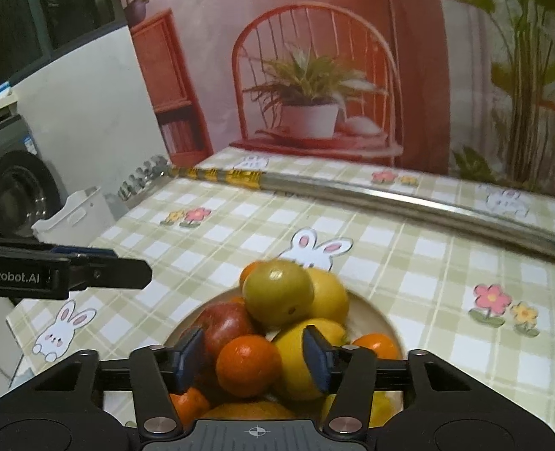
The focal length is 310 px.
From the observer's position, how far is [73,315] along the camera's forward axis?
35.6 cm

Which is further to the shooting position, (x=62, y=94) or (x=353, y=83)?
(x=62, y=94)

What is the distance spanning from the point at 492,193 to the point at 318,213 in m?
0.290

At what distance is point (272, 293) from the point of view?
0.203m

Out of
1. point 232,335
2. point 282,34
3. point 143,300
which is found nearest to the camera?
point 232,335

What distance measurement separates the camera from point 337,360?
0.309 feet

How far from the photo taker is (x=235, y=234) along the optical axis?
0.430 meters

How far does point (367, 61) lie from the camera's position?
0.610m

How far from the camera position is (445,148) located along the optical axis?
0.638 metres

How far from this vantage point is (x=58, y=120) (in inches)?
47.00

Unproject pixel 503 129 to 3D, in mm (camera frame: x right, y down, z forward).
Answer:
(493, -223, 536)

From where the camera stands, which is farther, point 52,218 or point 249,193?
point 52,218

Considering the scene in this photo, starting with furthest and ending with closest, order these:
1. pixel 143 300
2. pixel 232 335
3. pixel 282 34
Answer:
pixel 282 34 > pixel 143 300 > pixel 232 335

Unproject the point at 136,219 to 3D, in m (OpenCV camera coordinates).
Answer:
(-0.256, -0.015, 0.536)

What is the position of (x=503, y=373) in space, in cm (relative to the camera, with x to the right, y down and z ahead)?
(19.1, 11.4, 19.0)

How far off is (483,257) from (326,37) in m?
0.562

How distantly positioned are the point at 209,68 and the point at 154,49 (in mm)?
210

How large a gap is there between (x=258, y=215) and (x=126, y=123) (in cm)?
113.1

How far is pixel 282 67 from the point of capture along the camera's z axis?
70.3cm

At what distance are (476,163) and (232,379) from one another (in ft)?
2.305

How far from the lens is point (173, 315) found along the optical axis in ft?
1.075

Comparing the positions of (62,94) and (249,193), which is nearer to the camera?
(249,193)

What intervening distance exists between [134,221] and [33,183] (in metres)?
1.120
